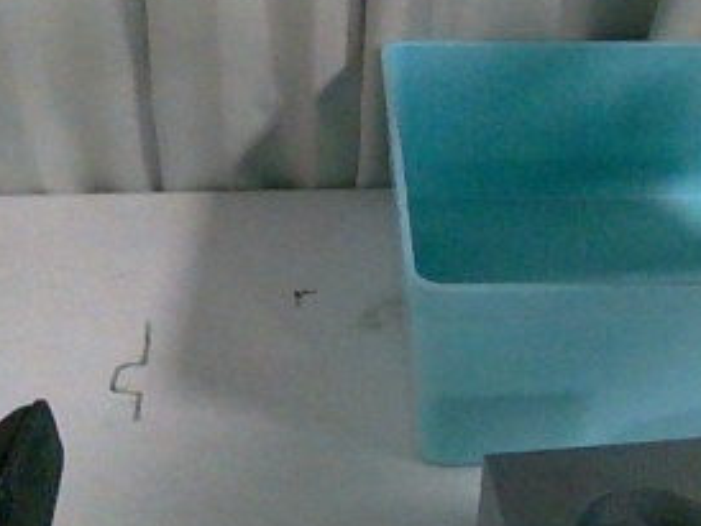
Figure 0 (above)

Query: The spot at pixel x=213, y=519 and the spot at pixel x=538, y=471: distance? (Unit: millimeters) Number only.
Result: 151
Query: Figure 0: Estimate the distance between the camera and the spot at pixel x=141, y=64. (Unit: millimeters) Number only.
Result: 582
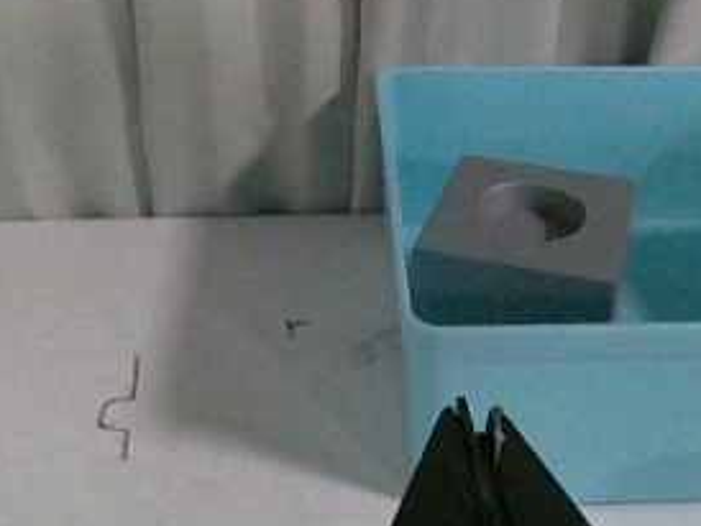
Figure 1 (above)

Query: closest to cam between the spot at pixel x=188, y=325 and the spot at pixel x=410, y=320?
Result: spot at pixel x=410, y=320
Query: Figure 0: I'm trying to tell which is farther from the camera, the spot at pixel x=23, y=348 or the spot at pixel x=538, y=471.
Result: spot at pixel x=23, y=348
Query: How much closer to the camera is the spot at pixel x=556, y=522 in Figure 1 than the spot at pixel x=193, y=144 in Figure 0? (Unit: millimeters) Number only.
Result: 530
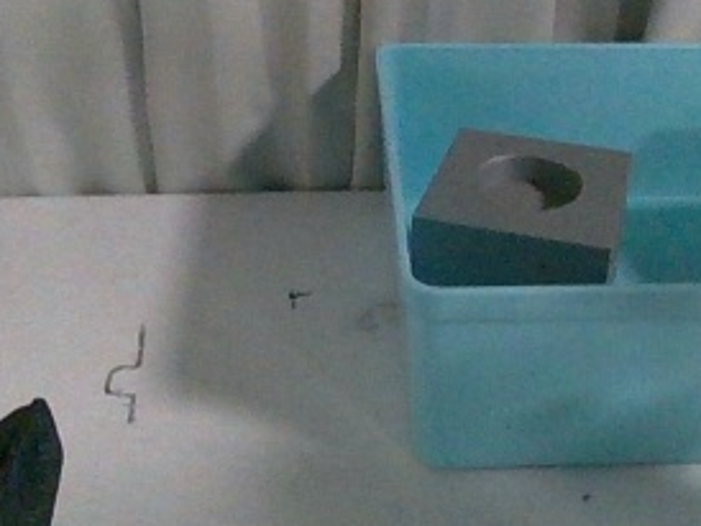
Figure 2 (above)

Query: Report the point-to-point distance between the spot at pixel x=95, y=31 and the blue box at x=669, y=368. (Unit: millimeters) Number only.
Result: 354
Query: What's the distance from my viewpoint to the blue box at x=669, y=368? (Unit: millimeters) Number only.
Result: 406
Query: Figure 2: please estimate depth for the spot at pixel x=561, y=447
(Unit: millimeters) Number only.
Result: 436
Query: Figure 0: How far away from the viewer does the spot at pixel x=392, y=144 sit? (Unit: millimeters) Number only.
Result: 473
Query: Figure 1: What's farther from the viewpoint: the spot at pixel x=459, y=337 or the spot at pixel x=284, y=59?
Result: spot at pixel x=284, y=59
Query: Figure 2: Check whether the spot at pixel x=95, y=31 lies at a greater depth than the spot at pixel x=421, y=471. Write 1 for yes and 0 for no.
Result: 1
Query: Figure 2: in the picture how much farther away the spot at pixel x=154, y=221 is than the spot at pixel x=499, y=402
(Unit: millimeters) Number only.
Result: 191
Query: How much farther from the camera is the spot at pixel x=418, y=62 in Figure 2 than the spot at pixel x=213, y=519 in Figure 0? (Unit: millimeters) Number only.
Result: 148
